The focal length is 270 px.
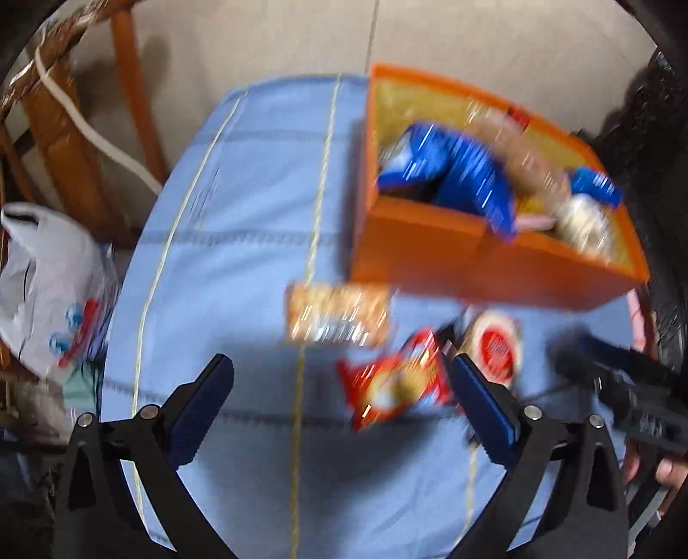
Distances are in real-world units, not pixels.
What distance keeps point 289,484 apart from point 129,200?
0.798 metres

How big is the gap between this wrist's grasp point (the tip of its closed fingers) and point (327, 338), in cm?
5.1

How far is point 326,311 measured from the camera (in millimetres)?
188

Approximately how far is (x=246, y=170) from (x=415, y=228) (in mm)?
228

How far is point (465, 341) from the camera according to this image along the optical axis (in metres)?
0.194

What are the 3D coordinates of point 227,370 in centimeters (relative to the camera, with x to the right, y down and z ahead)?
(-4.5, 3.4, 9.4)

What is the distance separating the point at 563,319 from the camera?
0.230m

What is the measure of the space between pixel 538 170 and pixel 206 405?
0.233m

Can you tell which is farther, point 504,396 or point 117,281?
point 117,281

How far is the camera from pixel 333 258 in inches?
9.32

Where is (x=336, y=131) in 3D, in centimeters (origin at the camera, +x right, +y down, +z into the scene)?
(-0.7, -20.1, 30.9)

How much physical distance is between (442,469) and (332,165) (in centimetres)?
32.8

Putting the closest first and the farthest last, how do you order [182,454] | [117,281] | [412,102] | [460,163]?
1. [182,454]
2. [460,163]
3. [412,102]
4. [117,281]

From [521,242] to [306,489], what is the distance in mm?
230

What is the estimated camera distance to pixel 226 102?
0.330m

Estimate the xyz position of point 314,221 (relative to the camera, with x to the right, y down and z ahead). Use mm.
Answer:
(-26, -60, 250)

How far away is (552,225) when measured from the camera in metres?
0.158

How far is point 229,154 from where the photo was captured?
28.1 cm

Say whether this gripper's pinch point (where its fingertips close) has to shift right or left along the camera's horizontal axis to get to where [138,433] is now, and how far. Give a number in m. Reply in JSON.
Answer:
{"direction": "left", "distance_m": 0.057}

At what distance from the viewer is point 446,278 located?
182 millimetres

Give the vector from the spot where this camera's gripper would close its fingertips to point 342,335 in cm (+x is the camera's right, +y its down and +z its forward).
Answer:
(0.1, 0.2, 5.2)

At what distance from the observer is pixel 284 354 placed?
20.1 centimetres

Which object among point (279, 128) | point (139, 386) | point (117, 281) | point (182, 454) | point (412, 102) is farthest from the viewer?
point (117, 281)

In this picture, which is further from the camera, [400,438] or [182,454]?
[400,438]

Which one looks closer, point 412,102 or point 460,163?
point 460,163

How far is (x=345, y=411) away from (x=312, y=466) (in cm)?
5.4

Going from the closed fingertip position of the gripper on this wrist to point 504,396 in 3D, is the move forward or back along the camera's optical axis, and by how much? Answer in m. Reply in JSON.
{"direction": "back", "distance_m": 0.061}
